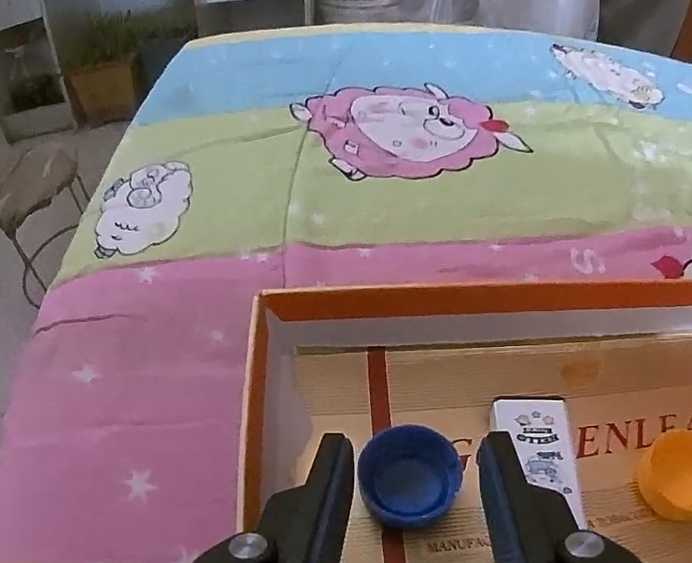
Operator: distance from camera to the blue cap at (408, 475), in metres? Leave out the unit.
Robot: 0.142
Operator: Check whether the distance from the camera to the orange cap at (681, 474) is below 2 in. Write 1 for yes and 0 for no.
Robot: 0
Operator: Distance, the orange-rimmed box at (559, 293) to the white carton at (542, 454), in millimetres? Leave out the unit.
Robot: 55
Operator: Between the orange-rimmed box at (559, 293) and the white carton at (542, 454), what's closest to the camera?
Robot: white carton
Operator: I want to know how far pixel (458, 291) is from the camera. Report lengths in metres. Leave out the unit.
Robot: 0.160
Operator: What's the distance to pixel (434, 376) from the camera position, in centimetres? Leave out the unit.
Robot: 17.2
